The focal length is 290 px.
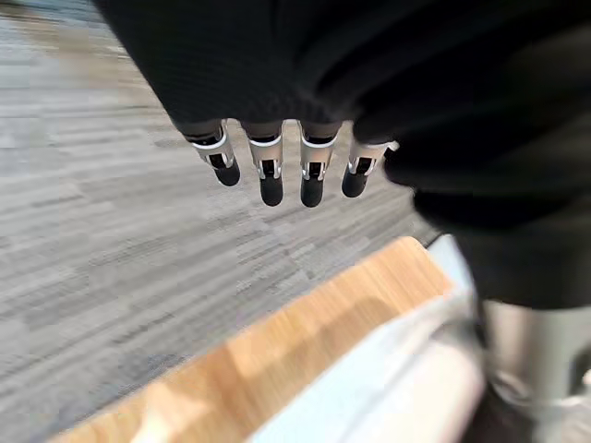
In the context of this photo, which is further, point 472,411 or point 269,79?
point 472,411

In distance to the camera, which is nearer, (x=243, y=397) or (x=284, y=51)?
(x=284, y=51)

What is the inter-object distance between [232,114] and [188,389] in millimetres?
167

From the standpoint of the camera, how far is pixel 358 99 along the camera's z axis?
7.0 centimetres

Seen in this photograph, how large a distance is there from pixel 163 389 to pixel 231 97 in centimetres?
18.0

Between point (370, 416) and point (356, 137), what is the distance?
0.372 ft

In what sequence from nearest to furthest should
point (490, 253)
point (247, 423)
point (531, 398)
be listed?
point (490, 253) < point (531, 398) < point (247, 423)

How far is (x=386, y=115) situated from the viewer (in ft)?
0.197

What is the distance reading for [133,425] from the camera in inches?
6.52

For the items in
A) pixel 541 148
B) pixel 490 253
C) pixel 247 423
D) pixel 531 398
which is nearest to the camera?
pixel 541 148

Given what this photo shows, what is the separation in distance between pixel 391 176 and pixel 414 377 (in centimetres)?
10.0

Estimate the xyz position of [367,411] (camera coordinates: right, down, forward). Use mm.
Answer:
(28, 74, 124)

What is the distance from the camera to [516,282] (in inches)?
3.15

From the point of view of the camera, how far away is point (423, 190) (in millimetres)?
73

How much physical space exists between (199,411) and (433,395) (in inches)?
5.10

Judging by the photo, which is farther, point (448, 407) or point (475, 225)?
point (448, 407)

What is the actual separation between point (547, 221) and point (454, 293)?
9.5cm

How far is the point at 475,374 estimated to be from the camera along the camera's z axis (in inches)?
4.99

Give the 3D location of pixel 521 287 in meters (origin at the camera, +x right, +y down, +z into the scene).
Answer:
(0.061, 0.014, 0.081)

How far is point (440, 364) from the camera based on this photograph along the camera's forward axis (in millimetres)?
131

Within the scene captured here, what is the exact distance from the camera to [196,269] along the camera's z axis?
0.566 m

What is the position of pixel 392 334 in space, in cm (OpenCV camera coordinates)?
(4.6, 4.9, 14.8)

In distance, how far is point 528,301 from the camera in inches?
3.29
